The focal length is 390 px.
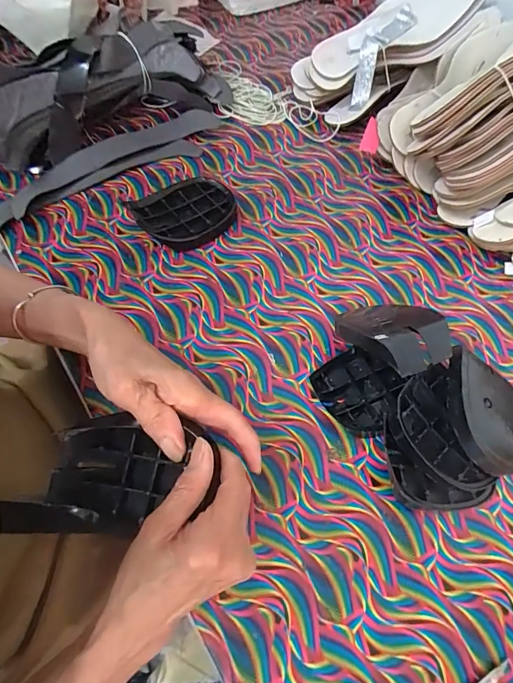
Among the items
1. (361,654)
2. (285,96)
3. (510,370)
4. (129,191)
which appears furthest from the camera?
(285,96)

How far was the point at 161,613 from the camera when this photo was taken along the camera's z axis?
0.24m

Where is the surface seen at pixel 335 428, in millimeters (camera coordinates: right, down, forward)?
(77, 86, 378)

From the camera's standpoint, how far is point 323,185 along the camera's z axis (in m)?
0.53

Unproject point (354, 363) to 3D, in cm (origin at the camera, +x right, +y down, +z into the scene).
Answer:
(10.4, 2.3, 40.9)

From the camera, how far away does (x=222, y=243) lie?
0.48m

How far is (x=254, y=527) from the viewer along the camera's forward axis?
1.132 feet

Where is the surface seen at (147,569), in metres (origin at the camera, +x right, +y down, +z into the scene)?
(-0.066, 0.139, 0.238)

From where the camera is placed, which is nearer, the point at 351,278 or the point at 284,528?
the point at 284,528

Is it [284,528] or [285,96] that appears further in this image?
[285,96]

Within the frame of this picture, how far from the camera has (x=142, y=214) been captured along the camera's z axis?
48.8 centimetres

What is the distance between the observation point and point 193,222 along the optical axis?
489 millimetres

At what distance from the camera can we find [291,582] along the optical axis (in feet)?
1.06

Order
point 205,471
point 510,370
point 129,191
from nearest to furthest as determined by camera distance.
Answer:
point 205,471, point 510,370, point 129,191

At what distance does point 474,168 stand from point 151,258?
389 millimetres

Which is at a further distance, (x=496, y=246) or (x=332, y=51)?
(x=332, y=51)

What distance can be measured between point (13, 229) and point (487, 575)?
62.7 centimetres

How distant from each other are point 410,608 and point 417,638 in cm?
2.1

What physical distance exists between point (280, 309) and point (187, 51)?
40.4 centimetres

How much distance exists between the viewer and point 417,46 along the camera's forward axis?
58.4cm

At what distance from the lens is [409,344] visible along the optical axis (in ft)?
1.10

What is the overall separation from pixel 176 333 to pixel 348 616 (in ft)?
1.02

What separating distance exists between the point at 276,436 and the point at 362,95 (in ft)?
1.71
